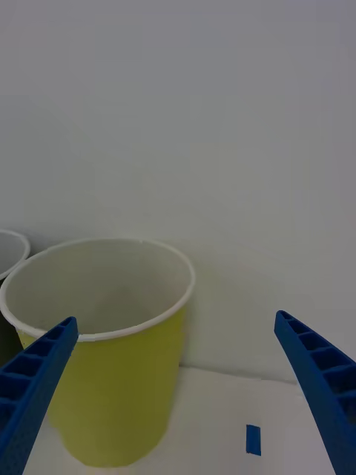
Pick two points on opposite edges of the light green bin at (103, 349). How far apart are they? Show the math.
Actual span ≈ 26.5 cm
Opposite edges: (67, 449), (106, 239)
Span in the image = sqrt((106 - 67)^2 + (449 - 239)^2) = 214 px
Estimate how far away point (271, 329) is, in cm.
43.6
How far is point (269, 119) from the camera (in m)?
0.325
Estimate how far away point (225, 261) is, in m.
0.400
